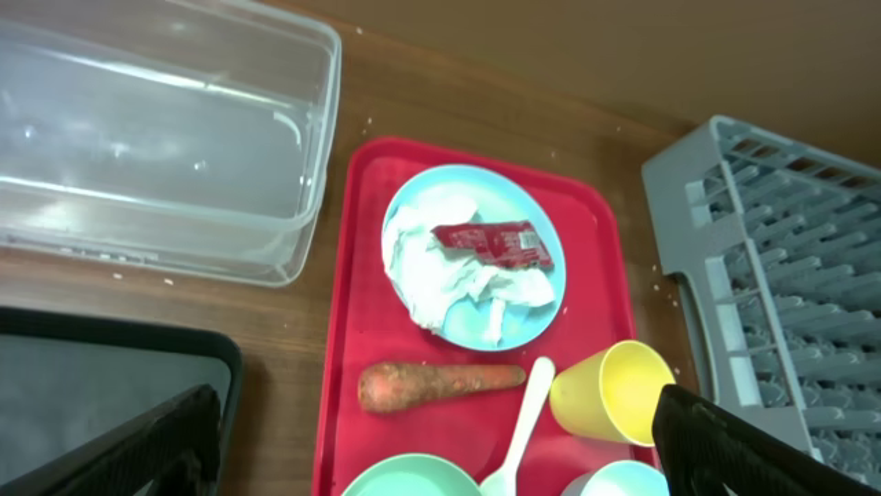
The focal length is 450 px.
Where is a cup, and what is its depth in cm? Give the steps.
Position in the image: (628, 367)
Edge pixels: (603, 438), (619, 341)
Size in the image = sqrt((619 - 603)^2 + (438 - 341)^2) = 98 px
Physical size ≈ 7.4 cm
Depth = focal length * physical size / size in the image = 450 * 7.4 / 98 = 34.0 cm
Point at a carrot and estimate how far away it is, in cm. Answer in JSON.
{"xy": [399, 386], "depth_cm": 32.5}
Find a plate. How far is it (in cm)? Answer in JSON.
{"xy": [505, 204], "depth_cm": 46.2}
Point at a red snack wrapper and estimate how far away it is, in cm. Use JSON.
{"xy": [505, 243], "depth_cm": 41.0}
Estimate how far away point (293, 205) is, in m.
0.388
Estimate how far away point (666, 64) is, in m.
0.540
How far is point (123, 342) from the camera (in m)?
0.299
